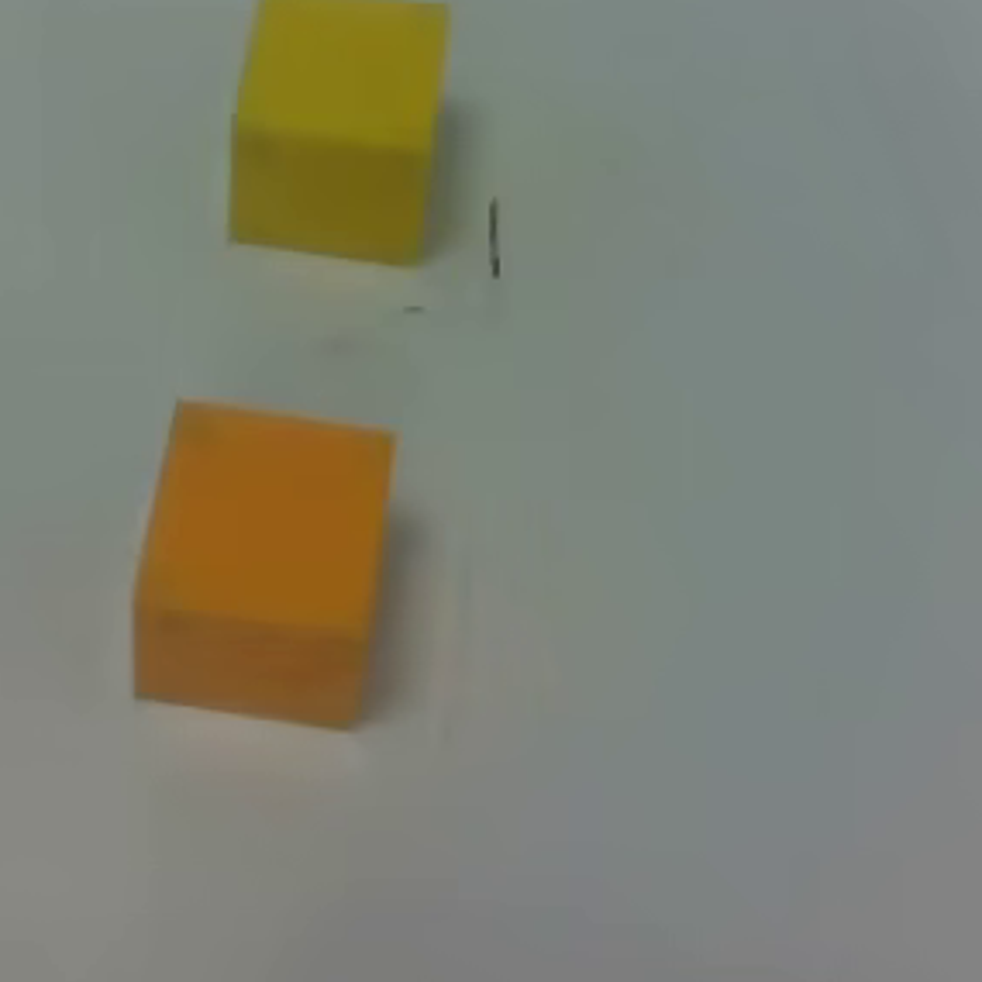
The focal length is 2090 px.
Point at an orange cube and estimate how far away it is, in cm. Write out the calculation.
Position in the image: (263, 556)
Opposite edges: (240, 712), (284, 416)
Size in the image = √((284 − 240)² + (712 − 416)²) = 299 px
True size ≈ 5.5 cm
Distance = focal length × true size / size in the image = 2090 × 5.5 / 299 = 38.4 cm
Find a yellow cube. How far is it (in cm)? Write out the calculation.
Position in the image: (339, 118)
Opposite edges: (235, 108), (436, 136)
Size in the image = √((436 − 235)² + (136 − 108)²) = 203 px
True size ≈ 4.1 cm
Distance = focal length × true size / size in the image = 2090 × 4.1 / 203 = 42.2 cm
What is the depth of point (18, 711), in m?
0.386
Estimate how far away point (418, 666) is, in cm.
39.7
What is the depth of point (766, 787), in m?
0.388
